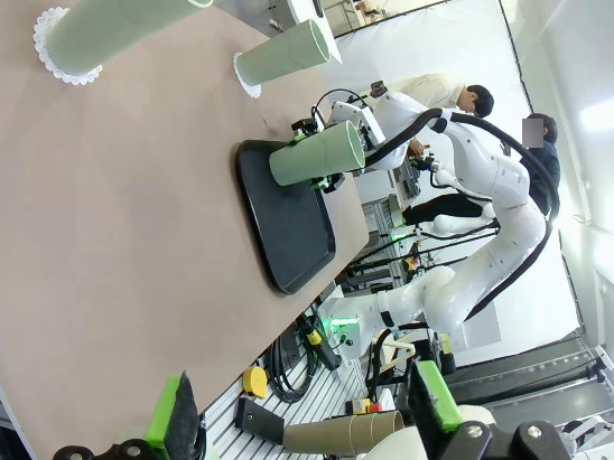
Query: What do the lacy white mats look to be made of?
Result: They look like they are made of paper.
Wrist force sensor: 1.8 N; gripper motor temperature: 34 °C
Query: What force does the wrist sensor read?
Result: 1.8 N
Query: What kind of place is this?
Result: A robotics lab or workshop
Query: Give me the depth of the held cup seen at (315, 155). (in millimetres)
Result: Approximately 672 mm
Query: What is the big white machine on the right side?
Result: It is a robot arm.
